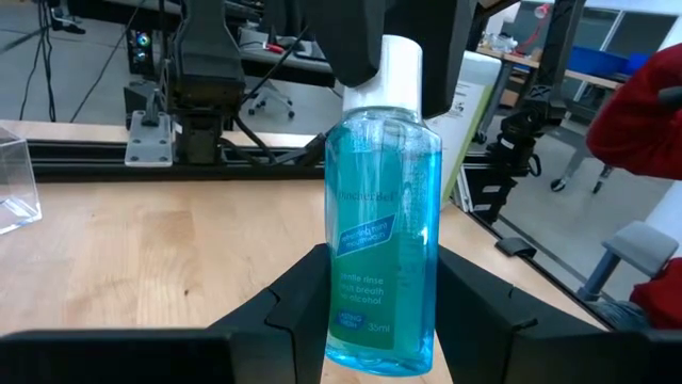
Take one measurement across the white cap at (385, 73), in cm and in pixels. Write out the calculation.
Real size ~ 1.9 cm
Edge pixels: (382, 105), (389, 35)
Apparent size = sqrt((389 - 382)**2 + (105 - 35)**2) = 70 px
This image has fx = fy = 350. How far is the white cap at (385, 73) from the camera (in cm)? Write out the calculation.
Distance = focal length * real size / apparent size = 350 * 1.9 / 70 = 9.5 cm
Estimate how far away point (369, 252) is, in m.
0.090
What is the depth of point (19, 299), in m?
0.242
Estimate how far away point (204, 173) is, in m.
0.431
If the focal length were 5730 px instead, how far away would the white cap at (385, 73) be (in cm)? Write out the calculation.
Distance = focal length * real size / apparent size = 5730 * 1.9 / 70 = 155.5 cm
